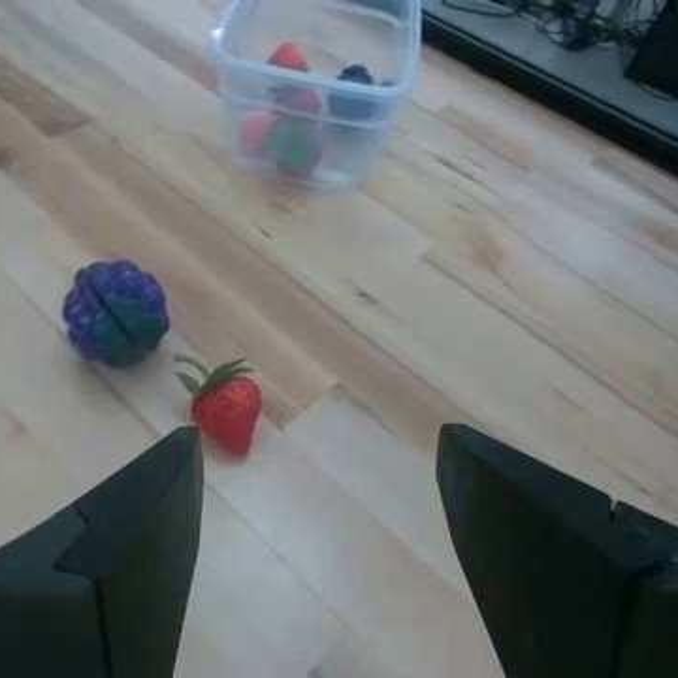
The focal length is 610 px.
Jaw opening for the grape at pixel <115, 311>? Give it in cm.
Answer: about 4.7 cm
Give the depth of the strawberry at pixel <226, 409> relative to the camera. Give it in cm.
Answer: about 26.9 cm
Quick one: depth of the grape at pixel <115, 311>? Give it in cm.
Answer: about 27.4 cm
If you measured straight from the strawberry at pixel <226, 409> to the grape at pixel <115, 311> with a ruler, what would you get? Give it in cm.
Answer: about 6.6 cm
